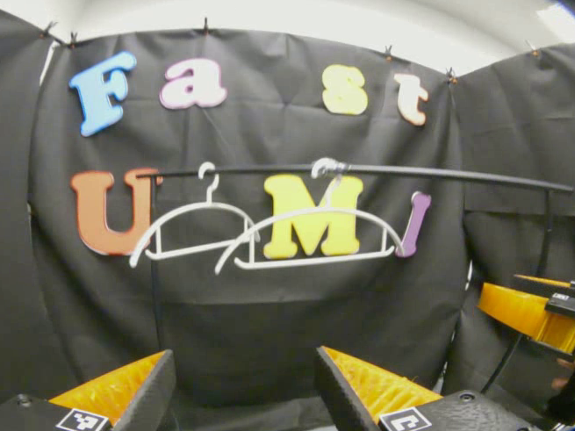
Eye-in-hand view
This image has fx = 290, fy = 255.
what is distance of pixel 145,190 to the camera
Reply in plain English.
The distance from the camera to pixel 145,190 is 723 millimetres.
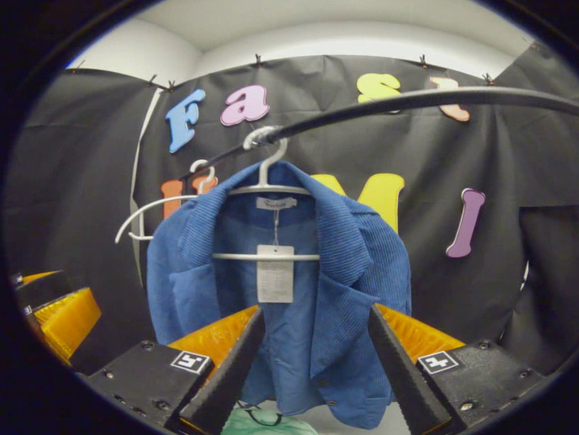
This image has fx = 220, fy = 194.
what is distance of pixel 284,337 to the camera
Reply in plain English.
The distance from the camera to pixel 284,337 is 285 millimetres.
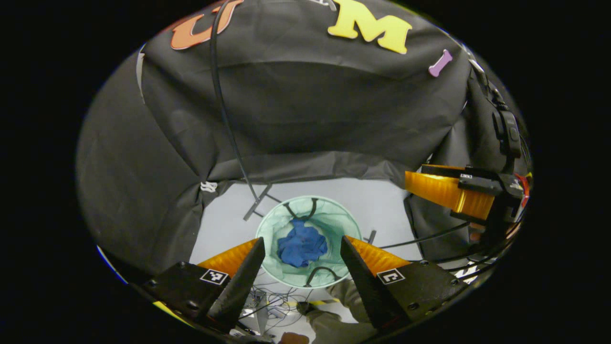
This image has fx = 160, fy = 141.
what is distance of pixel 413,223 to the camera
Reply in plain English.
The distance from the camera to pixel 413,223 is 806 millimetres.
